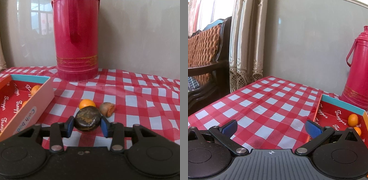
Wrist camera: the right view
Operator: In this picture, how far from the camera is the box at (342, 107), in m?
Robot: 0.276 m.
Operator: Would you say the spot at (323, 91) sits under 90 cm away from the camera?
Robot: Yes.
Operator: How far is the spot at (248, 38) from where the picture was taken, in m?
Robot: 0.499 m.
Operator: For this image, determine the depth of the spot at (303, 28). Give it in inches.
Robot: 18.4 in.
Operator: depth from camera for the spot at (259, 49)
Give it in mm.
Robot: 541 mm.
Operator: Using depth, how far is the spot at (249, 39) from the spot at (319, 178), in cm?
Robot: 60.1 cm.
